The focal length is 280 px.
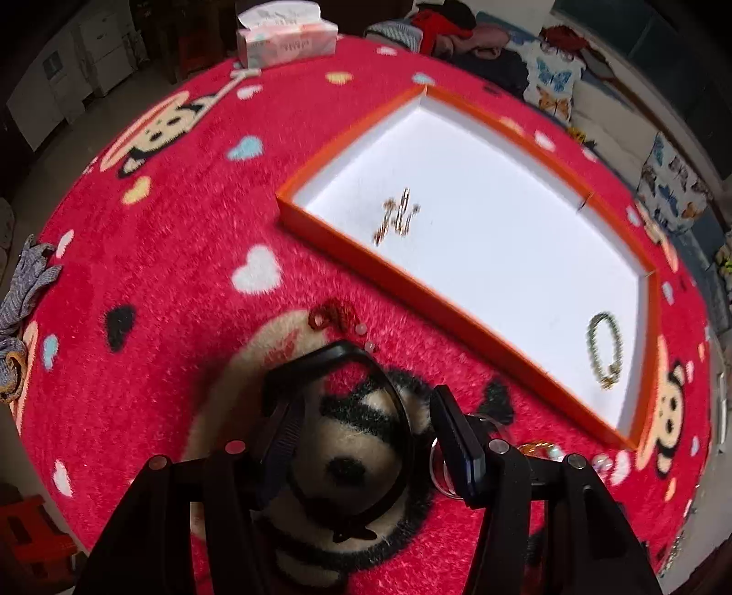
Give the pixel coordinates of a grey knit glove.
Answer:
(28,284)

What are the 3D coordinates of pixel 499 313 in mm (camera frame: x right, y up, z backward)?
(82, 3, -159)

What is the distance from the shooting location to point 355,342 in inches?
5.70

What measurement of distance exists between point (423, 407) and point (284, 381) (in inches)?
2.80

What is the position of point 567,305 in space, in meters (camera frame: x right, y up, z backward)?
(0.148, 0.009, -0.168)

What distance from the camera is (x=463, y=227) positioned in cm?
17.3

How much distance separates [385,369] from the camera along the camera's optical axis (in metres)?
0.143

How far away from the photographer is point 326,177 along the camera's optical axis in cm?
16.5

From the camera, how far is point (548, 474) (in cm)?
6.1

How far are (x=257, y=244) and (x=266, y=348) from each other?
0.064 metres

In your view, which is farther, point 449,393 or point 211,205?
point 211,205

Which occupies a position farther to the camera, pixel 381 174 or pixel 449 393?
pixel 381 174

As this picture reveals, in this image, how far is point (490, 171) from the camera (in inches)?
7.65

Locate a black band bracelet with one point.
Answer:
(398, 426)

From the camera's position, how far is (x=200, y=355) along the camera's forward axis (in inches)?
5.25

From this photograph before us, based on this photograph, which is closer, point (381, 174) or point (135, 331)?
point (135, 331)

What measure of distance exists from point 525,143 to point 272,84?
26.8cm

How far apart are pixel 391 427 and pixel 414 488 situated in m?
0.036

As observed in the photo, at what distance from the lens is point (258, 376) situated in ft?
0.441
